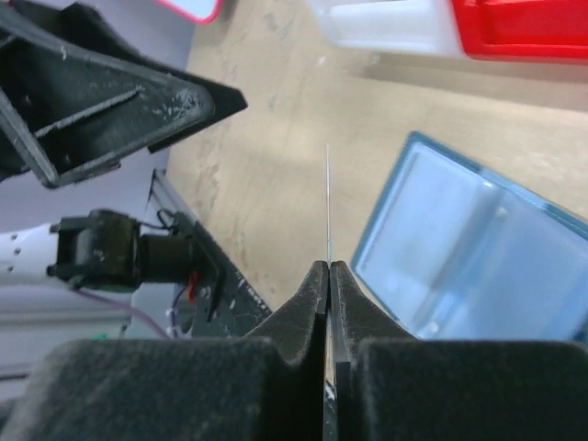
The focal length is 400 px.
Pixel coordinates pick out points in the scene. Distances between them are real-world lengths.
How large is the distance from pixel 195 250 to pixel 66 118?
331 mm

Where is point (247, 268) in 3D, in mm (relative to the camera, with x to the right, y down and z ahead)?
(-47, 50, 422)

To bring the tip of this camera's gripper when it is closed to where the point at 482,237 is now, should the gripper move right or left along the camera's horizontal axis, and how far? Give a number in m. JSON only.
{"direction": "right", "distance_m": 0.081}

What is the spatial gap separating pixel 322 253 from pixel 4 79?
21.5cm

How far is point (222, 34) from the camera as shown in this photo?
547 mm

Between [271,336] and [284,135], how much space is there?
0.32 meters

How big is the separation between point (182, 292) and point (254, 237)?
0.634ft

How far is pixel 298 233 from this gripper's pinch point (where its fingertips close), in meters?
0.20

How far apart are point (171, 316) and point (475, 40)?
52.6 cm

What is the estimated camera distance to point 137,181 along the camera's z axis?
769 millimetres

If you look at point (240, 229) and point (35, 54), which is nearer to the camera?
point (35, 54)

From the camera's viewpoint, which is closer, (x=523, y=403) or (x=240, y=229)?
(x=523, y=403)

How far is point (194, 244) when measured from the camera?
52.2cm

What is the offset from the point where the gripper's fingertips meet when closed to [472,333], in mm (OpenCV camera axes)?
(74, 38, 38)

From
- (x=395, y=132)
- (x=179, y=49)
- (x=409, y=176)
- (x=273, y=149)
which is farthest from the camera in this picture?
(x=179, y=49)

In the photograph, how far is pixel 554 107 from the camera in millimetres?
172

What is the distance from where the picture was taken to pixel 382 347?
0.03 m

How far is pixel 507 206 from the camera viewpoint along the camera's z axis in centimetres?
18.2

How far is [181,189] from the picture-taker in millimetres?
643

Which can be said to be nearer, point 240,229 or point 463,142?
point 463,142

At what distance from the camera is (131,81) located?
0.638ft

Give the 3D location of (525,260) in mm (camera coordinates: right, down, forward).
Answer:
(103, 18, 168)

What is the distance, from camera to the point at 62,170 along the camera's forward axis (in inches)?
7.97

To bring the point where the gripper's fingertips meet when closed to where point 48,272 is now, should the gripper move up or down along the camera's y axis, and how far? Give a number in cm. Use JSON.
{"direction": "down", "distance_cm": 3.6}

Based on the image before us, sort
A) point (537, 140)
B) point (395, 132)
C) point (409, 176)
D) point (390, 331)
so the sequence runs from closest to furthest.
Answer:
point (390, 331) → point (537, 140) → point (409, 176) → point (395, 132)

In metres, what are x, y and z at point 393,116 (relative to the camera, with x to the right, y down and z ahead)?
(0.066, -0.069, 0.261)

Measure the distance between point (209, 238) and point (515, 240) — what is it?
39.8 cm
